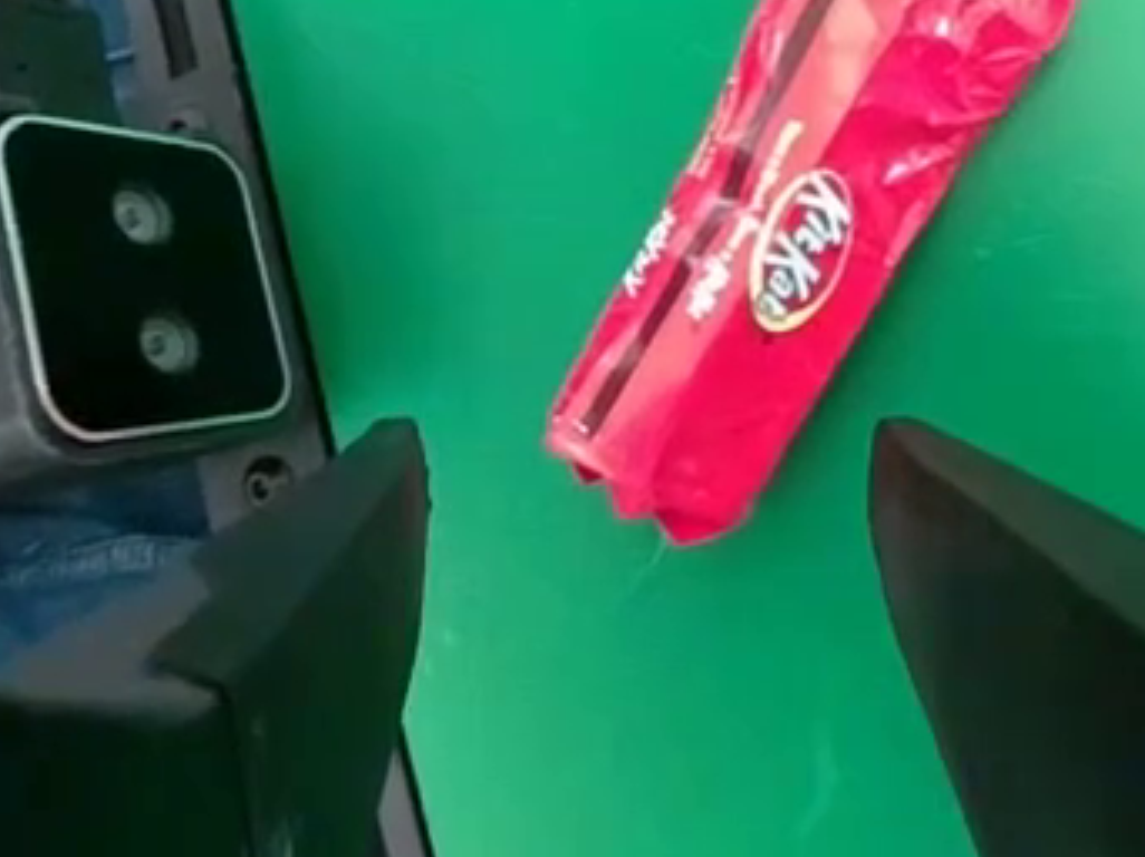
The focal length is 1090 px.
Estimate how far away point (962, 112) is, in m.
0.128
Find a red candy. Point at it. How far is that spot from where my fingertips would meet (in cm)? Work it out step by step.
Where the fingertips would meet: pixel (660, 476), depth ~ 10.9 cm
Red candy: pixel (912, 18), depth ~ 12.5 cm
Ahead = object depth - fingertip depth = 12.5 - 10.9 = 1.6 cm
Right of the fingertips ~ 3.0 cm
Down from the fingertips ~ -5.0 cm
Straight-line distance = sqrt(ahead**2 + right**2 + down**2) = sqrt(1.6**2 + 3.0**2 + (-5.0)**2) = 6.0 cm
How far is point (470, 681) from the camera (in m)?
0.164
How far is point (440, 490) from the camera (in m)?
0.166
